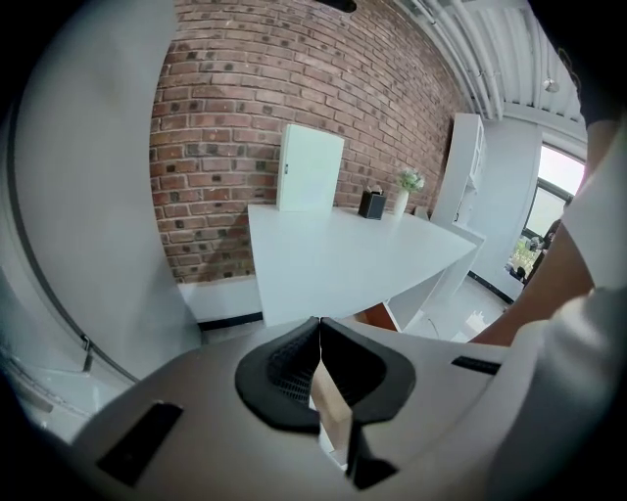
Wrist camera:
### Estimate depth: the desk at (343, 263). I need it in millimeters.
283

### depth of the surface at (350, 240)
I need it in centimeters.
39.4

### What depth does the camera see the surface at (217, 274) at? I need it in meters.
0.674

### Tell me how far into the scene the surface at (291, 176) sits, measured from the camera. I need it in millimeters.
510

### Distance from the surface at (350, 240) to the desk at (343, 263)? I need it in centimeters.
12.9

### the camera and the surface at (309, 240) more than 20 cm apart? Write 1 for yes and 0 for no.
1

